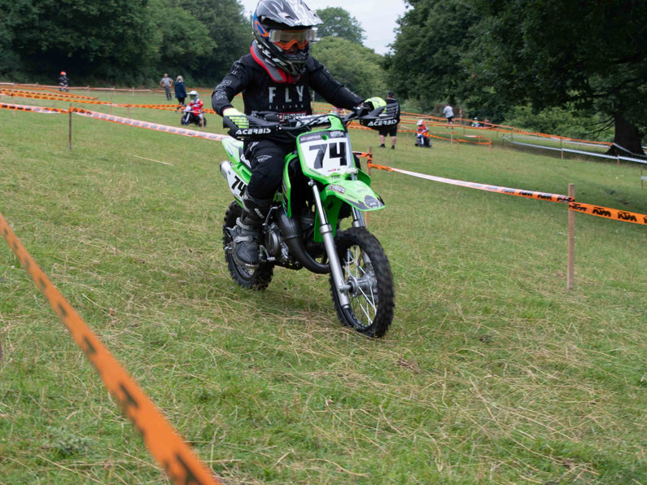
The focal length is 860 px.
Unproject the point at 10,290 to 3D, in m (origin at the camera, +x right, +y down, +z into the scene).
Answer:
(-2.20, 0.34, 6.01)

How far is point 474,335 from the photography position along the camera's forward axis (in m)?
6.36

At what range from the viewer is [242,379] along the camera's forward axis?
4.73 meters

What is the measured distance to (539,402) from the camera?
16.3 ft

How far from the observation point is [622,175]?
30.0 meters

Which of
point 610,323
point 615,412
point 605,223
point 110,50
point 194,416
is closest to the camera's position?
point 194,416

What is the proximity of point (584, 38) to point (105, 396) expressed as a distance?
14.6m

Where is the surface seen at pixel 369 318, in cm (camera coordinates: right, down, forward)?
(31, 52, 590)

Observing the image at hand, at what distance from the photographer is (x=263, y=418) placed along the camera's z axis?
13.8 feet

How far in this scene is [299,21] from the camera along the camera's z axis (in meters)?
6.12

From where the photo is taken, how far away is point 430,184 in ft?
65.4

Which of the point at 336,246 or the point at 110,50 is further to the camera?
the point at 110,50

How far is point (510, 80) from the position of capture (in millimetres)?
19511

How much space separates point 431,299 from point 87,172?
737 centimetres

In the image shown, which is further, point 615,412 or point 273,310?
point 273,310

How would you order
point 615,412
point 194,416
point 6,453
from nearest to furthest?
point 6,453 → point 194,416 → point 615,412

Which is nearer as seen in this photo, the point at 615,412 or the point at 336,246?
the point at 615,412

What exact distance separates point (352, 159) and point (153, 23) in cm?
6626

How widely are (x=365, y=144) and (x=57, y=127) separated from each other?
13484mm

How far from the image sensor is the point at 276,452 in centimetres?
386

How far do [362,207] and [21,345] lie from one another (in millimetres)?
2269

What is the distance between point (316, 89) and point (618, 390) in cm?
318

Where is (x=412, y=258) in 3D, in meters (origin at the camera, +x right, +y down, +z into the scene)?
(0.97, 0.17, 9.40)
